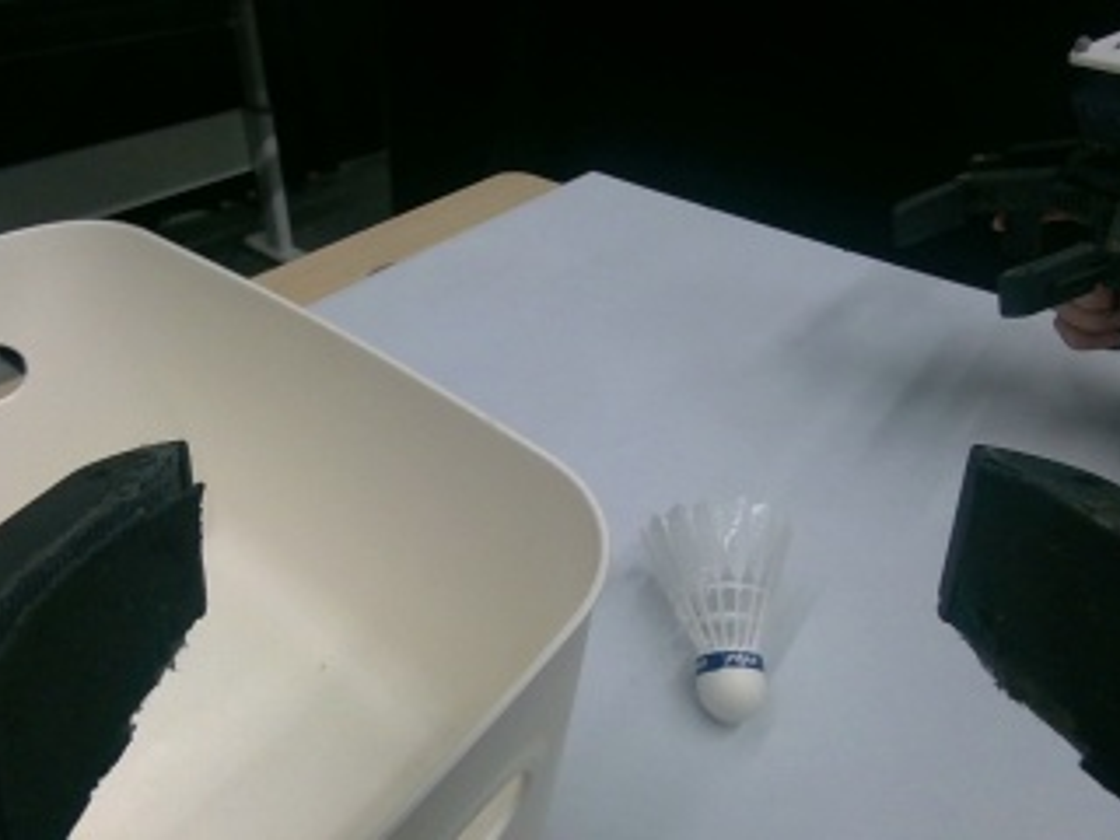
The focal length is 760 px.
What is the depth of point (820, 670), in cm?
31.6
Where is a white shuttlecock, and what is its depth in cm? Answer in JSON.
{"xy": [719, 540], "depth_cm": 30.2}
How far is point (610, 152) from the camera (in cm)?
97.7
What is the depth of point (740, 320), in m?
0.54
